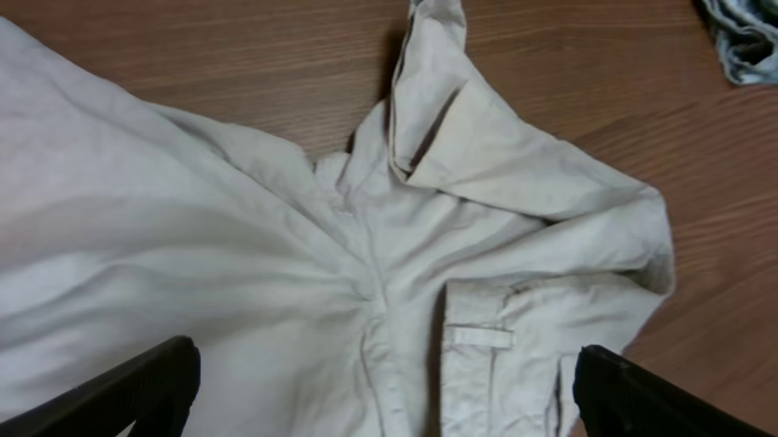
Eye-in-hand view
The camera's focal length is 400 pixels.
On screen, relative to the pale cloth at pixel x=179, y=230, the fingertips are lower.
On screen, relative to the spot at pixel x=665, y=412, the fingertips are higher.
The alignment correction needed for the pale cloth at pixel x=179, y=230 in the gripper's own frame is 146 mm left and 53 mm down.
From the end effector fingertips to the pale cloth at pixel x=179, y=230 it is 230 mm.
